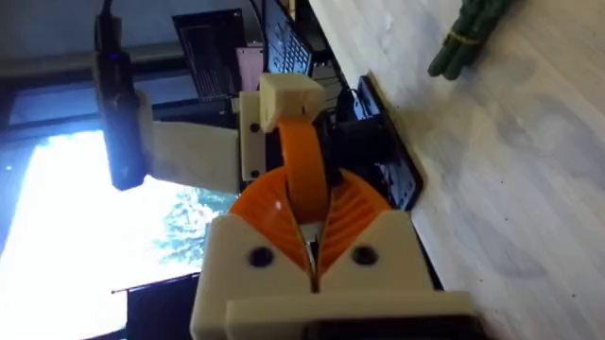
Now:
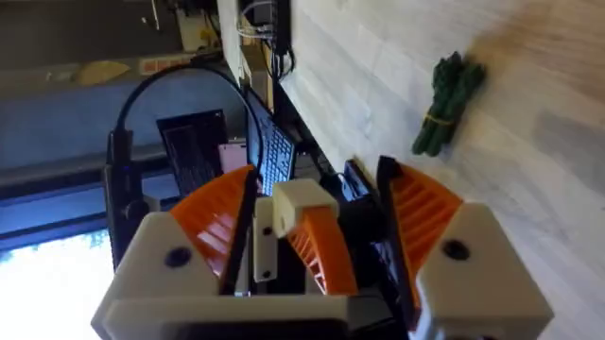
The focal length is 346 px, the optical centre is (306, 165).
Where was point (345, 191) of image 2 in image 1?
[357, 108]
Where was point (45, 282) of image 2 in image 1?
[78, 170]
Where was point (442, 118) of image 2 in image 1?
[467, 36]
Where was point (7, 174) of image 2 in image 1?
[31, 64]
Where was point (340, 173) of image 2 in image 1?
[354, 89]
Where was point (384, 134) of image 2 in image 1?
[403, 50]
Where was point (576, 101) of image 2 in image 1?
out of view
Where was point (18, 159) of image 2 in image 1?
[40, 49]
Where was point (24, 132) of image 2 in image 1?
[42, 20]
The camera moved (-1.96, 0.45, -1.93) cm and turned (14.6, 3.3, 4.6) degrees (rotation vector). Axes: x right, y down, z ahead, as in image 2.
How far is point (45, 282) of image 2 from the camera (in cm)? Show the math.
In image 1: (78, 170)
Lens distortion: small
Corrected for the turn = (78, 170) rotated by (-14.6, -3.3, -4.6) degrees = (42, 284)
Shift in x = 42 - 45 = -3 px, too small to triangulate
Depth ≈ 315.5 cm
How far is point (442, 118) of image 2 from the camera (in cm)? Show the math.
In image 1: (467, 36)
Lens distortion: small
Corrected for the turn = (467, 36) rotated by (-14.6, -3.3, -4.6) degrees = (428, 121)
Shift in x = 428 - 442 = -14 px
Pixels from centre = 428 - 306 = 122 px
Depth = (focal length · move right - pixels from centre · move ahead) / shift = (346 · (-1.96) - 122 · (-1.93)) / (-14) = (-678.16 - (-235.46)) / (-14) = -442.7 / (-14) = 31.6 cm
